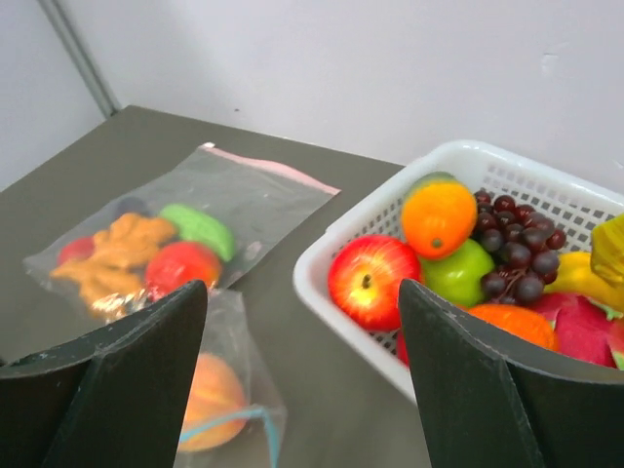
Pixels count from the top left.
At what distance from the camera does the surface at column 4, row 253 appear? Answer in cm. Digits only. 52.5
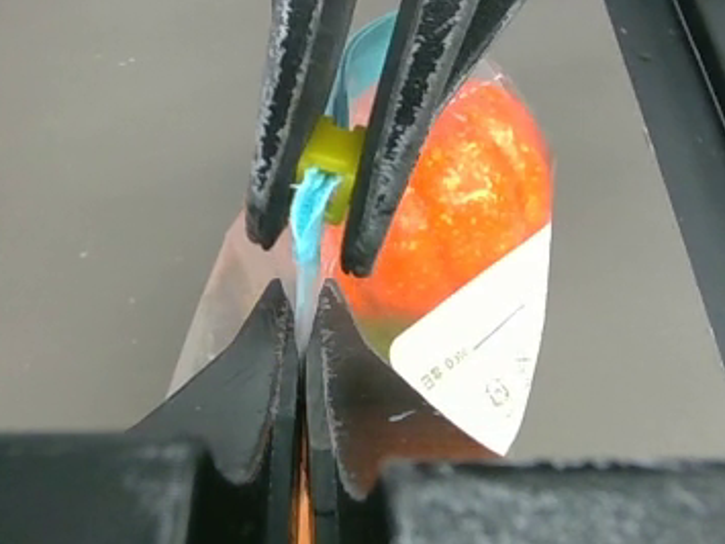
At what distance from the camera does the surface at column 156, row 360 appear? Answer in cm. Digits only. 32.7
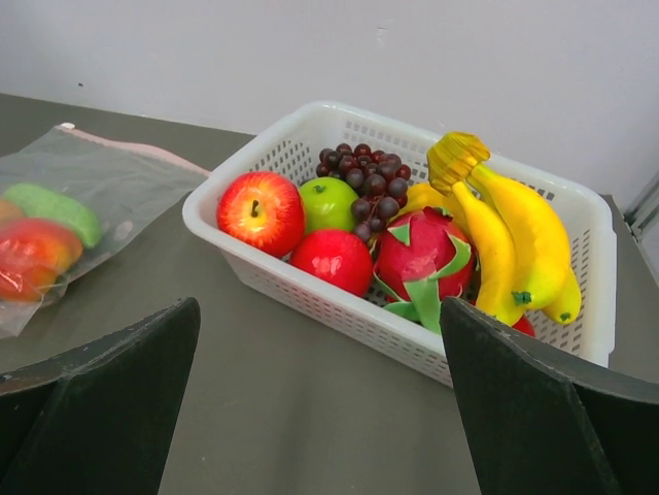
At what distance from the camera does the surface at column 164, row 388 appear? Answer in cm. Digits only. 11.7
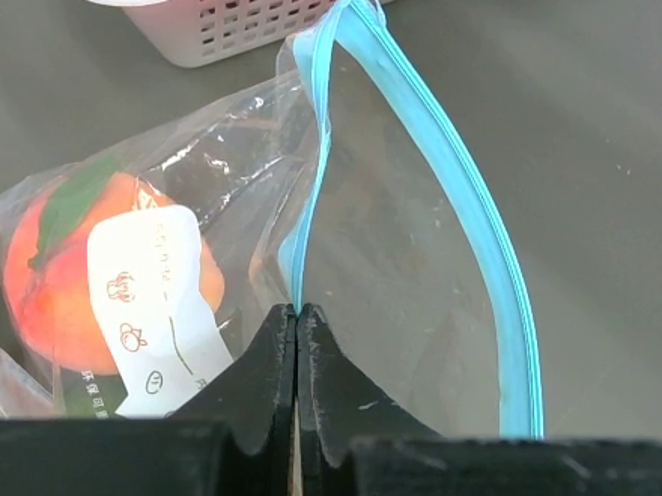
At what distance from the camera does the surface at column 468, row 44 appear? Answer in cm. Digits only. 31.4
